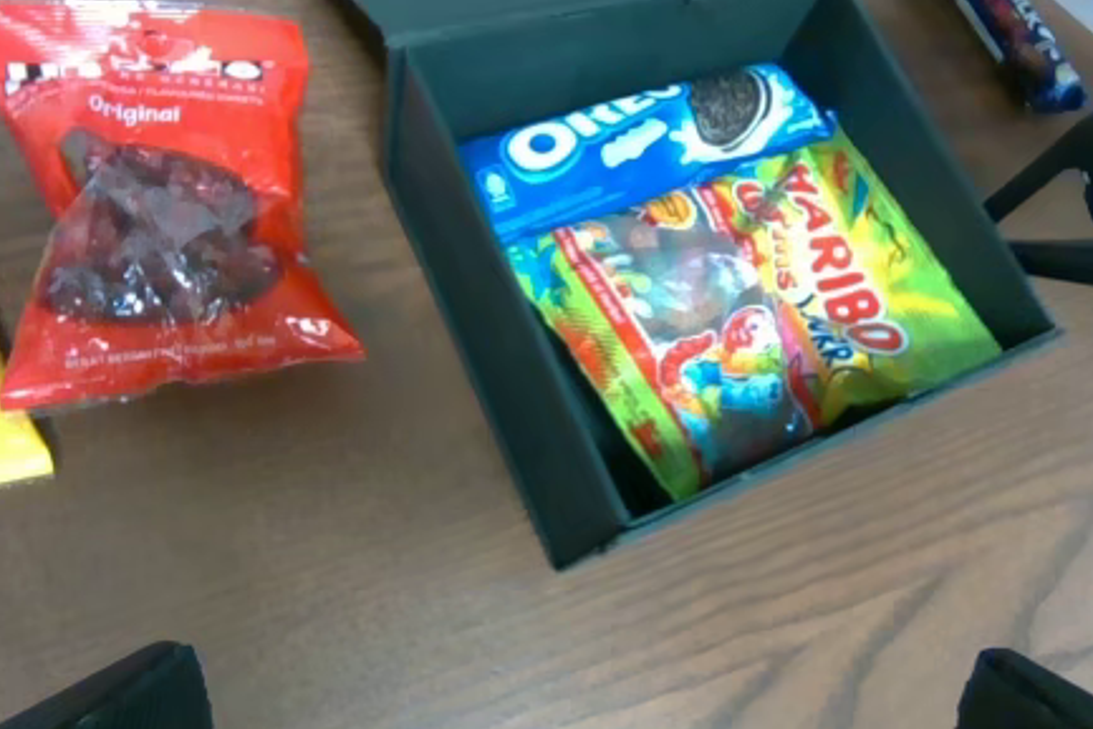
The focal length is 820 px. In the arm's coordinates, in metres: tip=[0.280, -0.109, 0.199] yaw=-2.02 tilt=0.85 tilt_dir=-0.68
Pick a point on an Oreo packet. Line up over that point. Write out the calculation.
Oreo packet: pixel (579, 167)
Where the gripper would land: (418, 704)
Gap right in the image ≈ 0.043 m
Gap up in the image ≈ 0.201 m
Image right, in the arm's axes = (cos(yaw), sin(yaw)) = (cos(-2.02), sin(-2.02)) = (-0.434, -0.901)
Image up, in the arm's axes = (-sin(yaw), cos(yaw)) = (0.901, -0.434)
Move = gap right * image right + gap up * image up = 0.043 * (-0.434, -0.901) + 0.201 * (0.901, -0.434) = (0.162, -0.126) m
Target = tip + move = (0.280, -0.109) + (0.162, -0.126) = (0.442, -0.235) m
Distance to move = sqrt(0.162^2 + (-0.126)^2) = 0.205 m
Lined up before the move (within 0.02 m)? 0.205 >= 0.02, so no
